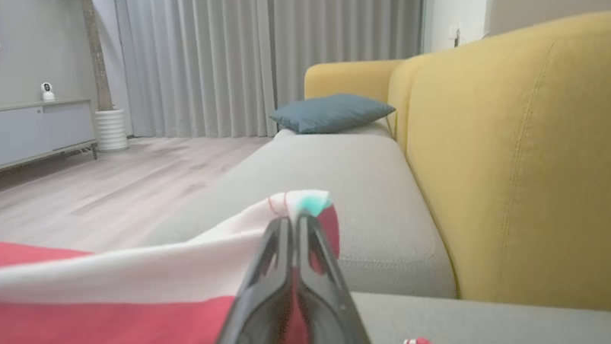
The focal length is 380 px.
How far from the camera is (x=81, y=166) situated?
2825 mm

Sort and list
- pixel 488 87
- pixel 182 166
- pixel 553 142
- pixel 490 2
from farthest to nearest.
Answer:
pixel 182 166
pixel 490 2
pixel 488 87
pixel 553 142

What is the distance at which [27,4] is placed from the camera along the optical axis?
9.105 feet

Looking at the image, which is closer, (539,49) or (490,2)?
(539,49)

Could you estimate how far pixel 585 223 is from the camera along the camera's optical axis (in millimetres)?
454

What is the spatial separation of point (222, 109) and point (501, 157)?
368.8 centimetres

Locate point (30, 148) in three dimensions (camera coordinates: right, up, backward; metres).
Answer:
(-1.839, 0.162, -2.417)

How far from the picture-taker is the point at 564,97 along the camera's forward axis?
1.440ft

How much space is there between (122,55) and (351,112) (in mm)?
3192

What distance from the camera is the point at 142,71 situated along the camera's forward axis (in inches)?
156.26

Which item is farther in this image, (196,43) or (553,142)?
(196,43)

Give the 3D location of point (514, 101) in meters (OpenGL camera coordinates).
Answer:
(0.257, 0.086, -0.477)

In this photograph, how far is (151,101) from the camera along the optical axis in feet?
13.261

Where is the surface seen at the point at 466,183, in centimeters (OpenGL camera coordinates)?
(25.1, -1.9, -59.5)

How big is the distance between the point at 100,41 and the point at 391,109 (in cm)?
303.2

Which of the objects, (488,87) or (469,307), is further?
(488,87)

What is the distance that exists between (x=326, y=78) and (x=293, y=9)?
44.57 inches

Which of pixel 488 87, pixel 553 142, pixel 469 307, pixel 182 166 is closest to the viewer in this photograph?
pixel 469 307

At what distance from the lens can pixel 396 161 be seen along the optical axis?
1.154m

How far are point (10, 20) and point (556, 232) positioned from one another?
346.7 centimetres

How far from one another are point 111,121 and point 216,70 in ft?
3.780

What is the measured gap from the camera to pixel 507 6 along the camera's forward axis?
4.697 ft

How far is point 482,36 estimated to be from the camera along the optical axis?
167.0cm
